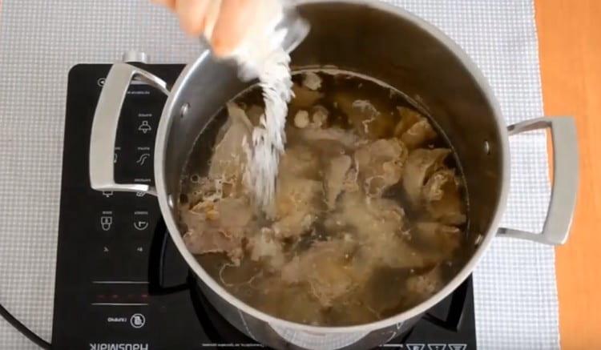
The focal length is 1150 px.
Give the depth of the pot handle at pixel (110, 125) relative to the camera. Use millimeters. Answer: 790 mm.
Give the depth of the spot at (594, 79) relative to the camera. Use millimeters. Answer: 951 mm.
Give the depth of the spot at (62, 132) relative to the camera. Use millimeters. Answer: 932 mm.
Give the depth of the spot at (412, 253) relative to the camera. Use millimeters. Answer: 858 mm.
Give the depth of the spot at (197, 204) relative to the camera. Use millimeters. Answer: 868 mm.
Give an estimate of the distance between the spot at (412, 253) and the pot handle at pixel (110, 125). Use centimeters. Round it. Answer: 24 cm.
